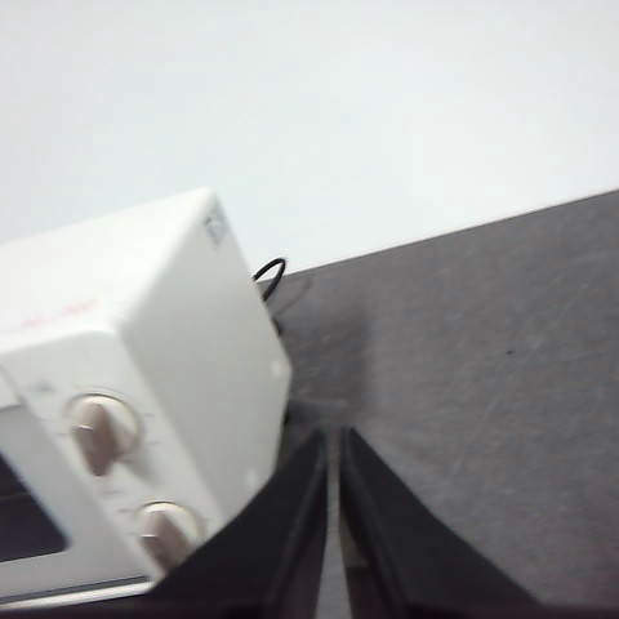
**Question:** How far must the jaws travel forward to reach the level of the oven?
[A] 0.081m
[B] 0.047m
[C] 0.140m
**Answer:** C

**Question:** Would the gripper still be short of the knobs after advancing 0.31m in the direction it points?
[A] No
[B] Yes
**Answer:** A

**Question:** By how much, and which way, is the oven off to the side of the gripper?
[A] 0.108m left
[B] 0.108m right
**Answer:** A

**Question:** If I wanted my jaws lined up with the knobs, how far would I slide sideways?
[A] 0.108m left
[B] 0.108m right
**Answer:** A

